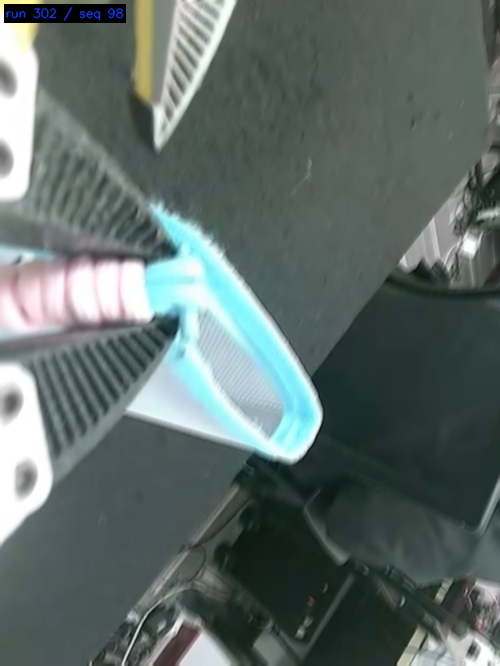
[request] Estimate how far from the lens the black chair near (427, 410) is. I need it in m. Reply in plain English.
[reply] The estimated depth of the black chair near (427, 410) from the camera is 0.69 m.
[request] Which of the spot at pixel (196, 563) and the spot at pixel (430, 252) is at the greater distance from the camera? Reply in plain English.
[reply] For the spot at pixel (196, 563) versus the spot at pixel (430, 252), the deeper object is the spot at pixel (430, 252).
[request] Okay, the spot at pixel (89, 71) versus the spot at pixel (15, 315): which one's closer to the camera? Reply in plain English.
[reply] Between the spot at pixel (15, 315) and the spot at pixel (89, 71), the nearer to the camera turns out to be the spot at pixel (15, 315).
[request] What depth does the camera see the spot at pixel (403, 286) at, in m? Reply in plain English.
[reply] The spot at pixel (403, 286) has a depth from the camera of 0.87 m.
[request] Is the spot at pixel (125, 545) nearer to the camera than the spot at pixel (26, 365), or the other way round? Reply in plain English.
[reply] Between the spot at pixel (125, 545) and the spot at pixel (26, 365), the nearer to the camera turns out to be the spot at pixel (26, 365).
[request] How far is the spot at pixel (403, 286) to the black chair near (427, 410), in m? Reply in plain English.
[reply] In the real scene, the spot at pixel (403, 286) and the black chair near (427, 410) are separated by 0.26 m, point to point.
